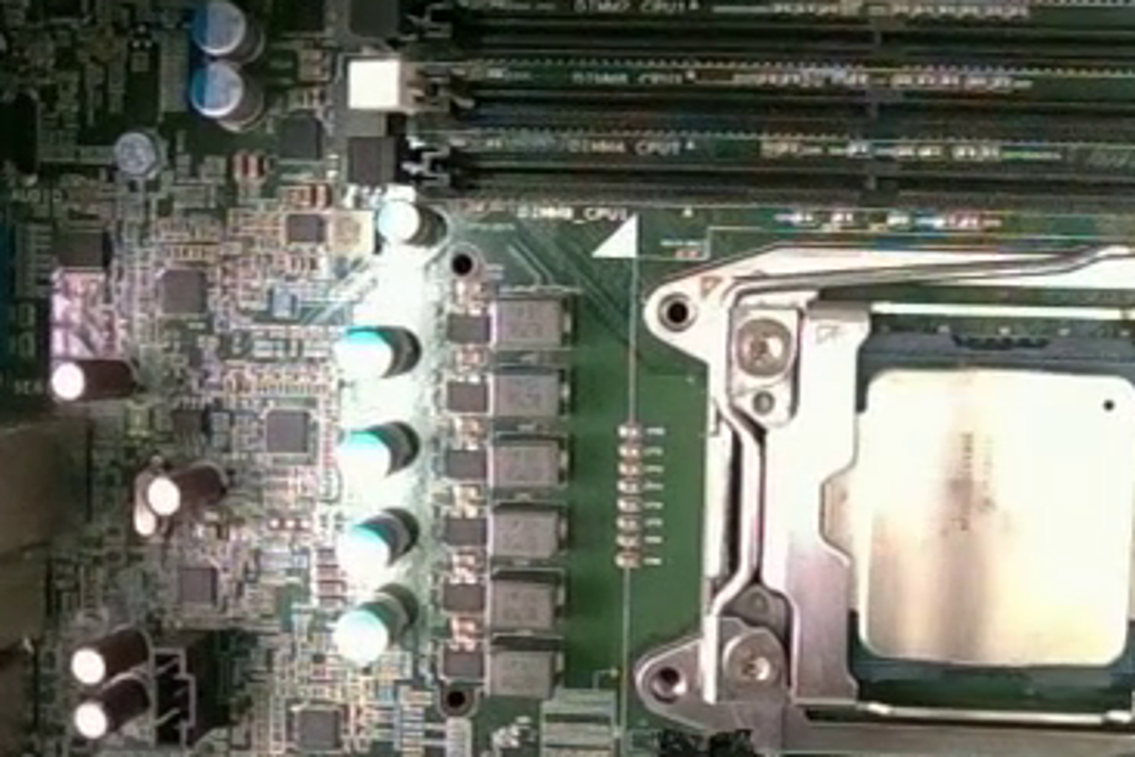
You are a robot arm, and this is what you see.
Query: Tell me how far into the scene the motherboard sits, measured from the camera. In inches, please. No need to be exact.
Result: approximately 7 inches
Query: How far does the cpu lie from the point of view of this shot in inches? No need to be exact.
Result: approximately 7 inches
